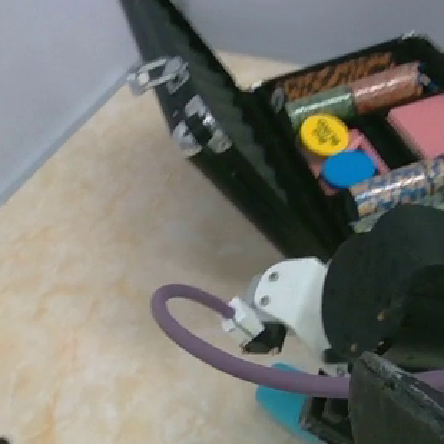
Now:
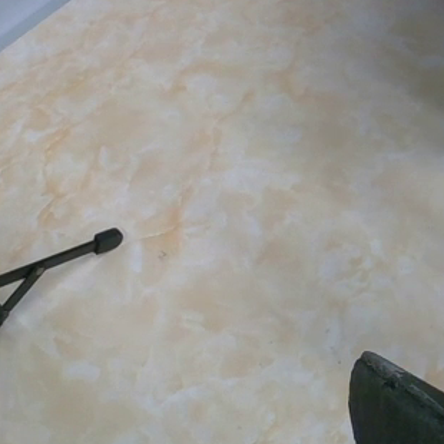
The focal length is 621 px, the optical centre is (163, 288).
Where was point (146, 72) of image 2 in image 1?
[16, 302]
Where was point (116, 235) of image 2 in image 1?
[3, 443]
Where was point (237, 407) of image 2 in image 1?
out of view
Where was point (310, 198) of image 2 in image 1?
[150, 377]
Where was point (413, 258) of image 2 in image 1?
[233, 408]
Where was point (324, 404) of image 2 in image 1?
out of view
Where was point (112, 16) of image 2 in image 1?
out of view
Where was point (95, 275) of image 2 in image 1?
out of view
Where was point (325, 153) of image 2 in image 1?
[158, 339]
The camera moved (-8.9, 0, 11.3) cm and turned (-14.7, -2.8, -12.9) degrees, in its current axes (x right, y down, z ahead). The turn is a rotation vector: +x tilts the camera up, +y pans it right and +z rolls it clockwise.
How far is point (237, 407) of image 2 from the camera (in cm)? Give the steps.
Match in image 1: out of view, so can't triangulate
Depth ≈ 37.7 cm
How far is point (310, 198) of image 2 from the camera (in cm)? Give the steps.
Match in image 1: (150, 377)
Lens distortion: small
Without the rotation = (150, 377) rotated by (14.7, 2.8, 12.9) degrees = (179, 216)
Disparity in x = 179 − 310 = -131 px
Pixels from centre = 179 − 163 = 16 px
Depth = (focal length × move right − pixels from centre × move ahead) ÷ disparity = (621 × (-8.9) − 16 × 11.3) ÷ (-131) = (-5526.9 − 180.8) ÷ (-131) = -5707.7 ÷ (-131) = 43.6 cm
